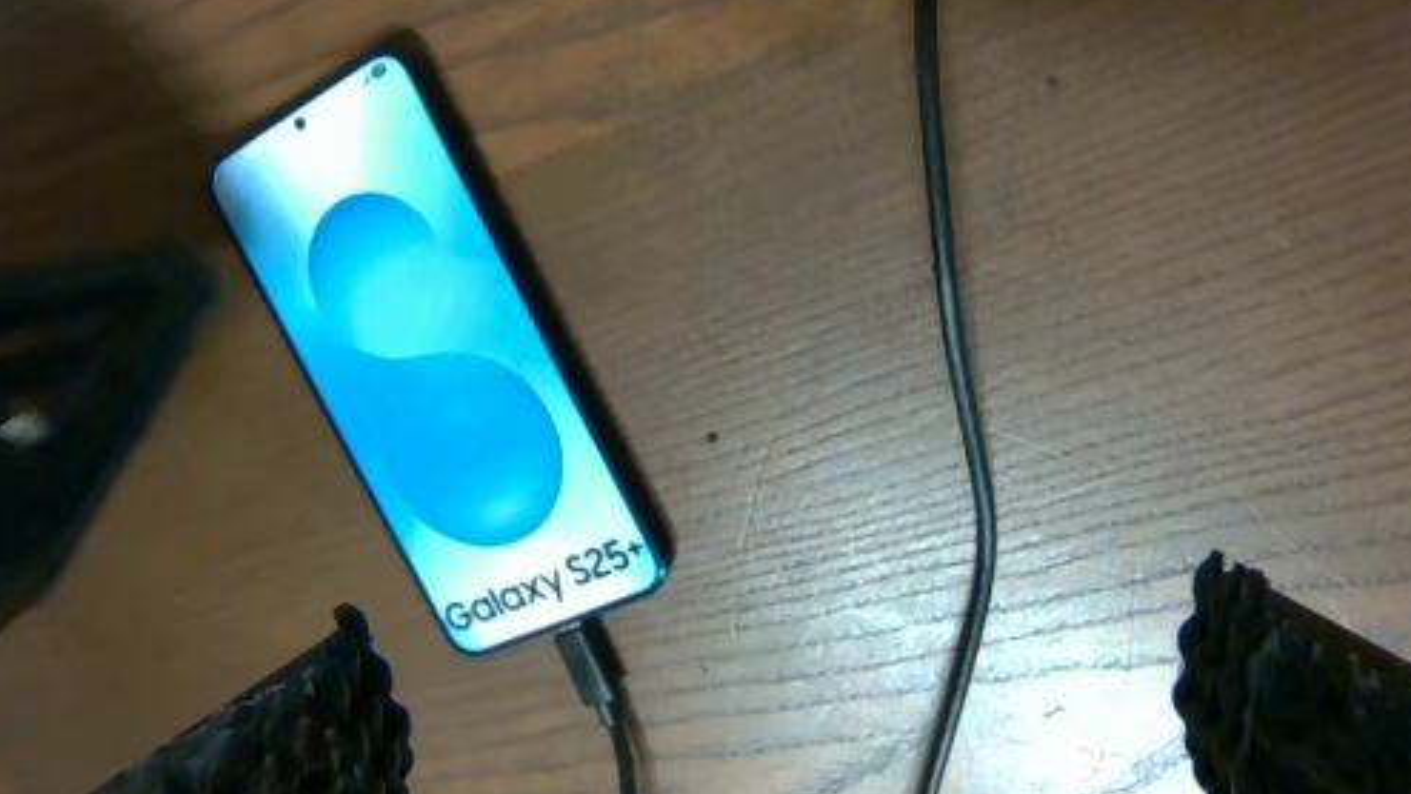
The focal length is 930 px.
The estimated length of the phone is 15.7 centimetres.
